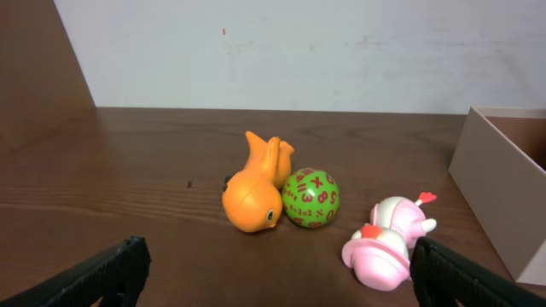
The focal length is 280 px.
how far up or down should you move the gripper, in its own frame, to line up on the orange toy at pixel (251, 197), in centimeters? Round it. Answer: down by 10 cm
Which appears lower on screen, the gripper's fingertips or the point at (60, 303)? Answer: the point at (60, 303)
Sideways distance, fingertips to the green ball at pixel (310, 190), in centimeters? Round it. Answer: right by 4 cm
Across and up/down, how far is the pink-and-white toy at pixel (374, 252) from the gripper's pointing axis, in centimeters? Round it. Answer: right by 9 cm, down by 11 cm
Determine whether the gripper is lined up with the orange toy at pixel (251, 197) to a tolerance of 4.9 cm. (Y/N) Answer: N
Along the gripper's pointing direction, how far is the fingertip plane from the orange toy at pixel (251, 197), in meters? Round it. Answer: ~0.17 m
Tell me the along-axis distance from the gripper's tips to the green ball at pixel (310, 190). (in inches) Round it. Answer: ~7 in
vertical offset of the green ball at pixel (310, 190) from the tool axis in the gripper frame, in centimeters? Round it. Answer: down by 9 cm
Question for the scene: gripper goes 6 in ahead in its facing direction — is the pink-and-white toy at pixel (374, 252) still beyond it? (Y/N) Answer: N
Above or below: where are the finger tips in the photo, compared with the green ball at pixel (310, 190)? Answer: below
